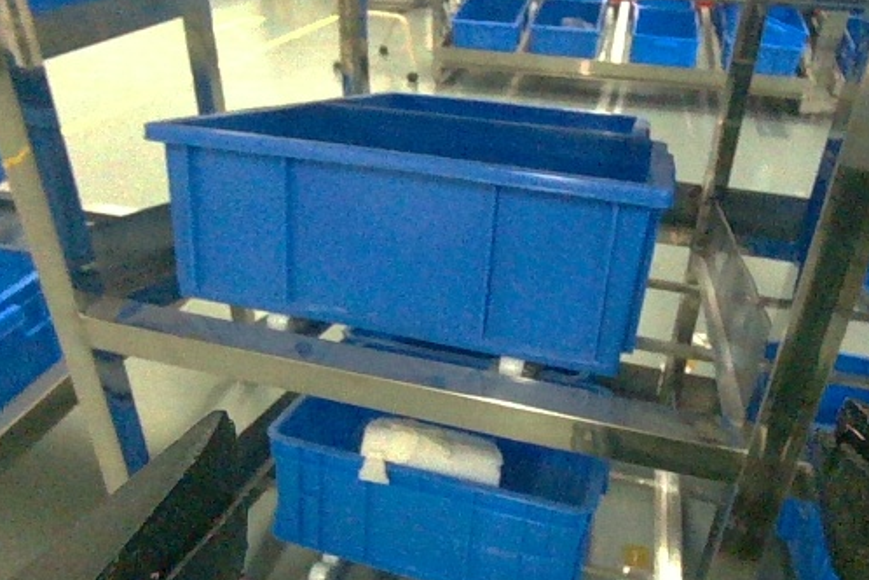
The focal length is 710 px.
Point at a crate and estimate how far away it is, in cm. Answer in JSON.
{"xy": [510, 542], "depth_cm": 86.0}
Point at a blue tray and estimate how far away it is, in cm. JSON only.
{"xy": [431, 227], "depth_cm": 61.7}
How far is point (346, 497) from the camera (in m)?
0.908
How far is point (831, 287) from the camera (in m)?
0.463
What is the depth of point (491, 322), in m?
0.638
